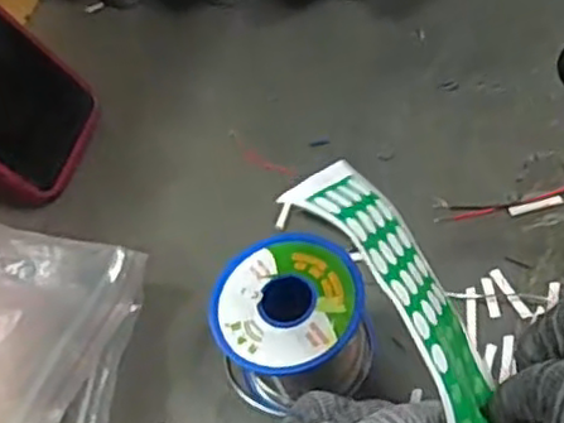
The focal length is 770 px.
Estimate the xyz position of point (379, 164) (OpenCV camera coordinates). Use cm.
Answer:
(5.8, -2.7, 45.1)

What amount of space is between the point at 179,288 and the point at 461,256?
14.8cm

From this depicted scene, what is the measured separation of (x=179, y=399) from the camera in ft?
1.309

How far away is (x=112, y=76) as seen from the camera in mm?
527

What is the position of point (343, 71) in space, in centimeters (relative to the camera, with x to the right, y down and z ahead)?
(4.1, -9.0, 49.7)

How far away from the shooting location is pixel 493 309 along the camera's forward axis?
386 millimetres

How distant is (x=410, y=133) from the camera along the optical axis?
18.01 inches

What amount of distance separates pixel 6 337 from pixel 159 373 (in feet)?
0.231

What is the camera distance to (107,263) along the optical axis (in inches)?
16.20

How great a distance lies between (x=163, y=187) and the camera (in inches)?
18.53

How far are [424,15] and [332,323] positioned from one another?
0.256 m

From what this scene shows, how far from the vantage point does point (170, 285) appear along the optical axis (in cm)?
42.4

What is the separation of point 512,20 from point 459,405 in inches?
12.31

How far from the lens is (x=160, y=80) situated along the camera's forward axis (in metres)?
0.522

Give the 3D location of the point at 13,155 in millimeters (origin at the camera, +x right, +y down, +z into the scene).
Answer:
(-142, -31, 463)

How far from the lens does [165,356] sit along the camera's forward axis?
0.409 metres

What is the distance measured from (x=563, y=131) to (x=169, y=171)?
23.4 centimetres

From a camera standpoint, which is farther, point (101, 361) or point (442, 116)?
point (442, 116)

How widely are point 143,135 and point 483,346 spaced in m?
0.246
